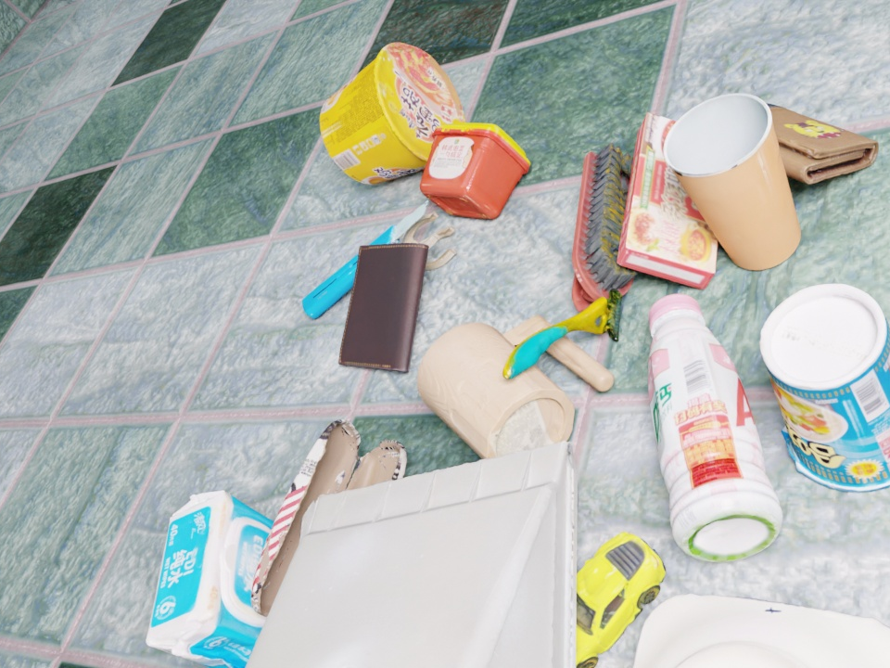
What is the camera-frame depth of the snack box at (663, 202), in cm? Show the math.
Opposite edges: (674, 120), (650, 275)
Actual span parallel to the image plane ~ 12.9 cm
Span in the image = sqrt((674 - 650)**2 + (275 - 120)**2) = 157 px
Focal length ~ 850 px
Distance = focal length * actual span / span in the image = 850 * 12.9 / 157 = 69.8 cm
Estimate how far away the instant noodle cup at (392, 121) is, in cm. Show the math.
Opposite edges: (339, 167), (443, 69)
Actual span parallel to the image plane ~ 15.8 cm
Span in the image = sqrt((443 - 339)**2 + (167 - 69)**2) = 143 px
Distance = focal length * actual span / span in the image = 850 * 15.8 / 143 = 93.9 cm
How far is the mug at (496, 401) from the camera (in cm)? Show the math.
Opposite edges: (440, 335), (570, 438)
Actual span parallel to the image plane ~ 12.9 cm
Span in the image = sqrt((570 - 440)**2 + (438 - 335)**2) = 166 px
Distance = focal length * actual span / span in the image = 850 * 12.9 / 166 = 66.1 cm
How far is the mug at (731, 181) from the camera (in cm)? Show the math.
Opposite edges: (711, 98), (754, 270)
Actual span parallel to the image plane ~ 13.2 cm
Span in the image = sqrt((754 - 711)**2 + (270 - 98)**2) = 177 px
Distance = focal length * actual span / span in the image = 850 * 13.2 / 177 = 63.4 cm
